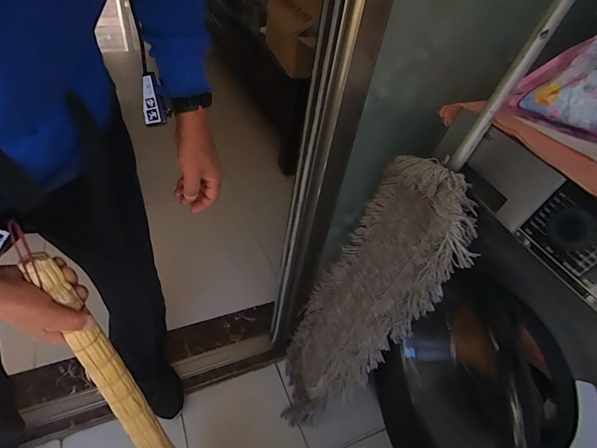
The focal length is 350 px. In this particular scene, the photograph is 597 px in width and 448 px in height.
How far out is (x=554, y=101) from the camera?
0.571 m

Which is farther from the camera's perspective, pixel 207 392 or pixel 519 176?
pixel 207 392

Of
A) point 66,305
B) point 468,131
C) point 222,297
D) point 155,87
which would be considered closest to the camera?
point 66,305

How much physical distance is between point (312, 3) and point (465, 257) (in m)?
1.208

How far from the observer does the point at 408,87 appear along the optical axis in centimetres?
67.2

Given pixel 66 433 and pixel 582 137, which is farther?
pixel 66 433

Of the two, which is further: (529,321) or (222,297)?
(222,297)

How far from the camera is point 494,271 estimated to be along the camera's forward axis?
583 millimetres

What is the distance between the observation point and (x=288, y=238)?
2.696ft

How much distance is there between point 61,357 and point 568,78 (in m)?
1.360

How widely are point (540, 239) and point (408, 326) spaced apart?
0.274 m

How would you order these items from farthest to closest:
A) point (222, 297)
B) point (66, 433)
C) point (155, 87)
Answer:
point (222, 297) → point (66, 433) → point (155, 87)

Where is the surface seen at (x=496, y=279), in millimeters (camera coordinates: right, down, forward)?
(312, 88, 589)

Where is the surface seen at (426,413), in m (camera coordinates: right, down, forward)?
(0.258, 0.386, 0.742)

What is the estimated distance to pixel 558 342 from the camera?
0.542 metres

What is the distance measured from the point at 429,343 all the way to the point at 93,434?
0.895 metres

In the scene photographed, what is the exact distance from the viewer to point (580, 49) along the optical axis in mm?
577

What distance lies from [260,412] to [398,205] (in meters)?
0.742

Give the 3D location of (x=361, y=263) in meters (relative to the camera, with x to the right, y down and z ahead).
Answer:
(0.135, 0.086, 0.785)

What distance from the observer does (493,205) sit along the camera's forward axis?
0.576 m

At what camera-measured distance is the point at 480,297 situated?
2.038 feet

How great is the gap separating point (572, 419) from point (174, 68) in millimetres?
755

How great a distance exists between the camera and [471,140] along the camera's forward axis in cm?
60.0
